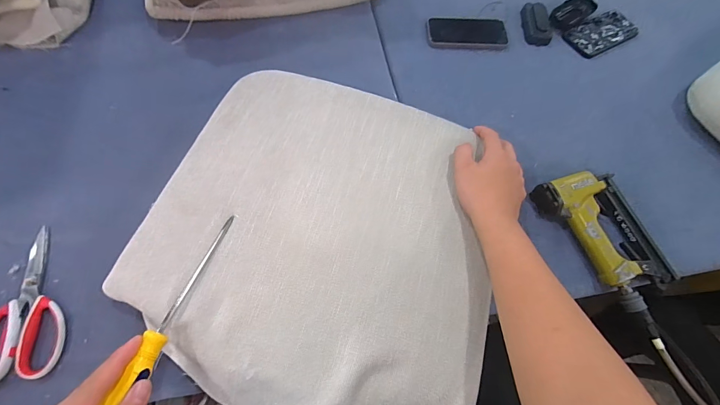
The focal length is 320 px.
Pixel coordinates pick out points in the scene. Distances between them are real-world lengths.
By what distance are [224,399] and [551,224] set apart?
0.506 m

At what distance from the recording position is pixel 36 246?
1.471ft

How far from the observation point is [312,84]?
0.499m

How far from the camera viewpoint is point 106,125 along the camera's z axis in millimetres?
522

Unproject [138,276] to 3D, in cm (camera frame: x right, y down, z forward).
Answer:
(-25.4, 8.5, 36.9)

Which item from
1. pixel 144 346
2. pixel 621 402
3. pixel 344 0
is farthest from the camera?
pixel 344 0

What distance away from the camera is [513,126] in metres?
0.588

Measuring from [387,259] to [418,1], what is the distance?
0.636m

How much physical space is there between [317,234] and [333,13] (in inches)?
20.97

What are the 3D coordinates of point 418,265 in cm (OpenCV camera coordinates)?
(7.3, 7.9, 39.6)

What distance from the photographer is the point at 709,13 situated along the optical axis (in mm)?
783

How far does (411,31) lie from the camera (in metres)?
0.682

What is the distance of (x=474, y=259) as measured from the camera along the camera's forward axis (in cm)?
41.2

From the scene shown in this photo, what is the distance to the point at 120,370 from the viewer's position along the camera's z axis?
297 mm

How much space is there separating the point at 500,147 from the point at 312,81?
302 mm

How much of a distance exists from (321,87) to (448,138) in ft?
0.693

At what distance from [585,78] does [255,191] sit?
68.5cm

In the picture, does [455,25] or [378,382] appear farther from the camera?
[455,25]

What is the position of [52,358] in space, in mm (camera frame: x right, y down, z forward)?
(-374, 190, 391)

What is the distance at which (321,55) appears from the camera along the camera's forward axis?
0.643 metres

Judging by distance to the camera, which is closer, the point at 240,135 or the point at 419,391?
the point at 419,391

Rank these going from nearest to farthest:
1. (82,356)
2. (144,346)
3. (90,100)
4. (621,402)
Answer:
(621,402) → (144,346) → (82,356) → (90,100)

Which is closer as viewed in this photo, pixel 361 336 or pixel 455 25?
pixel 361 336
